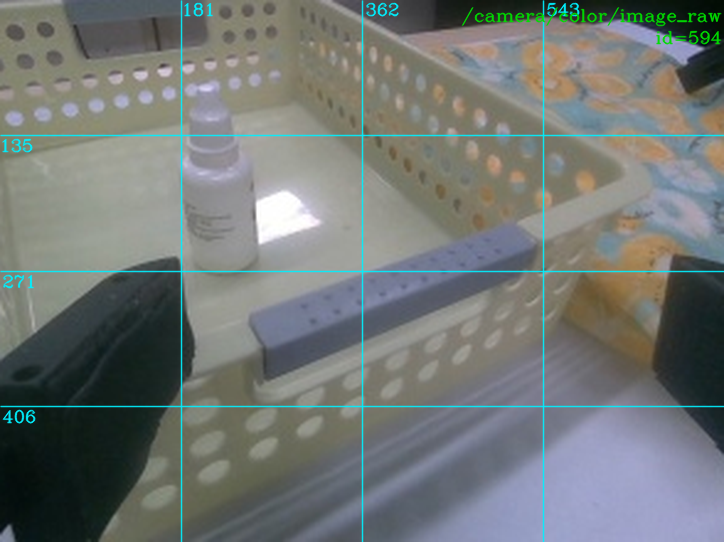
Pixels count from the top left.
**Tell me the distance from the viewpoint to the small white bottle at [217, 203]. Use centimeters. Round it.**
Roughly 22 cm.

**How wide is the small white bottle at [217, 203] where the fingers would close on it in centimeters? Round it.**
Roughly 3 cm.

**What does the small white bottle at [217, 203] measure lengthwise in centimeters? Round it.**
Roughly 8 cm.

